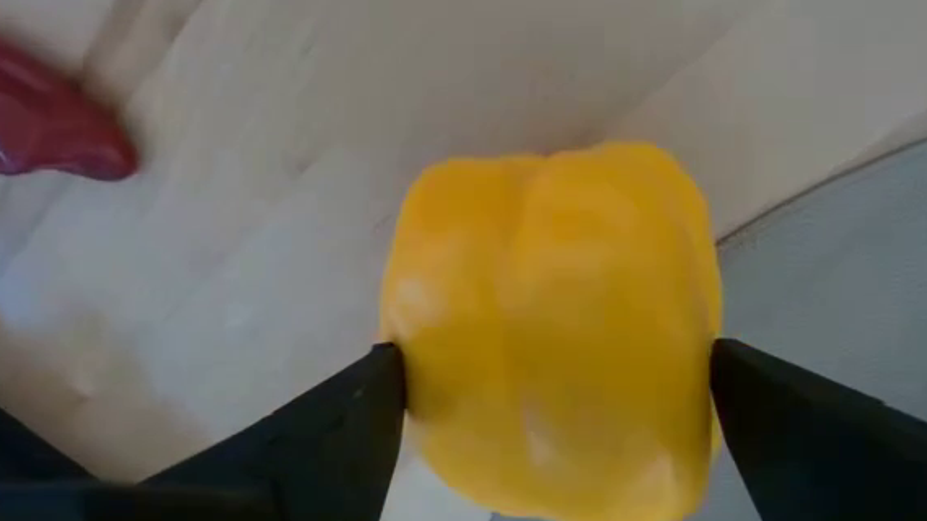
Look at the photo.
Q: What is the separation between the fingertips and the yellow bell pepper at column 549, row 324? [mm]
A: About 20 mm straight-line.
